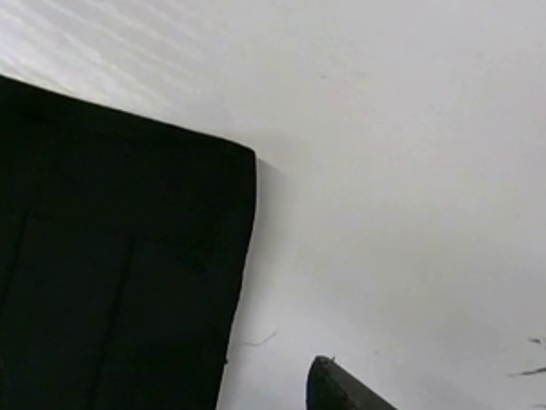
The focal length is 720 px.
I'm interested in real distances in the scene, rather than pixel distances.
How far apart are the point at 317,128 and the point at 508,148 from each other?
68 mm

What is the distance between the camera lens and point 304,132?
0.260 m

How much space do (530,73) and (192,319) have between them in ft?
0.482

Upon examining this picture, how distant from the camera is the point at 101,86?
0.832 ft

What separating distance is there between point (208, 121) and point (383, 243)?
0.249 feet

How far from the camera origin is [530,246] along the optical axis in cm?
26.7

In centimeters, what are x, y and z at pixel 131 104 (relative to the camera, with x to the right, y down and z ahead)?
(-5.0, -3.5, 25.4)

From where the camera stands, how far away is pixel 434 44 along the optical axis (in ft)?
0.870

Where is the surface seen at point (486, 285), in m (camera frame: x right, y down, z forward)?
(0.076, 0.029, 0.265)

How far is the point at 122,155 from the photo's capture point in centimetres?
25.2

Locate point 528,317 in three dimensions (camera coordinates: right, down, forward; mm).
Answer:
(91, 41, 266)

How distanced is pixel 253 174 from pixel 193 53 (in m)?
0.047

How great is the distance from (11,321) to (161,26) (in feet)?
0.385

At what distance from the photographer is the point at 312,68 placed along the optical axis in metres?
0.261

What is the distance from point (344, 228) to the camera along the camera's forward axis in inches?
10.25

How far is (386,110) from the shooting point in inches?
10.35

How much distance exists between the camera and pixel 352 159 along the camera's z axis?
261mm
